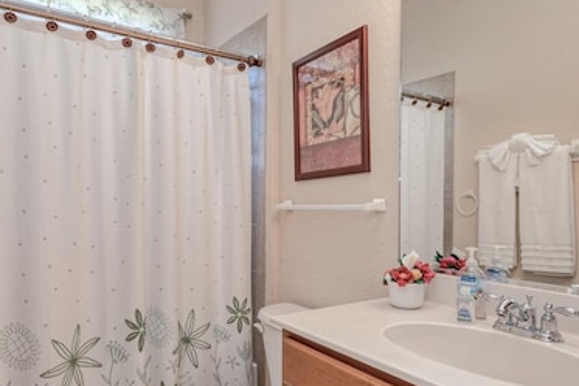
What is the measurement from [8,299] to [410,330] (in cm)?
142

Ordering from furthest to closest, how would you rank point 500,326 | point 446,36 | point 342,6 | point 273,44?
1. point 273,44
2. point 342,6
3. point 446,36
4. point 500,326

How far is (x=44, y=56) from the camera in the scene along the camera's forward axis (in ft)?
5.15

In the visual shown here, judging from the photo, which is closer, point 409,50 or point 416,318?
point 416,318

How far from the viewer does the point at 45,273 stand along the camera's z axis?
1.52 metres

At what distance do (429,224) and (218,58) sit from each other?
1.28 m

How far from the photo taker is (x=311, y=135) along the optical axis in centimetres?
182

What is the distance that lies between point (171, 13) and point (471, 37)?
72.0 inches

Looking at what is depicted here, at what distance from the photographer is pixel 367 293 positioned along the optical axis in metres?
1.56

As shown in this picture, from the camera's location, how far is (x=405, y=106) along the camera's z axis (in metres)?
1.47

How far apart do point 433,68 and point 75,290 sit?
5.10ft

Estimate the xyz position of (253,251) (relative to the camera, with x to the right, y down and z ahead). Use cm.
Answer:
(-19, 31, 211)

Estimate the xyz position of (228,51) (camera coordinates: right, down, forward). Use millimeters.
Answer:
(-326, -728, 2169)

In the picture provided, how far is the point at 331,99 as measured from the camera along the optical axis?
1.73 metres

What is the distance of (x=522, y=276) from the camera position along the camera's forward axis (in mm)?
1181

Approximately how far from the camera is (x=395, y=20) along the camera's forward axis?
1497 mm

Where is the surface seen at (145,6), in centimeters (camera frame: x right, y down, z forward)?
(-85, -108, 241)

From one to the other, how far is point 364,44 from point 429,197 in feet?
2.04

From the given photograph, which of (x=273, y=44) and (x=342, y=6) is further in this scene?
(x=273, y=44)

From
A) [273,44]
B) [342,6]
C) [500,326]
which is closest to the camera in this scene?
[500,326]

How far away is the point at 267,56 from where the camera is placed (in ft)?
6.68

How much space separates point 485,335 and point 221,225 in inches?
49.5

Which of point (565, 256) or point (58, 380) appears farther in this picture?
point (58, 380)
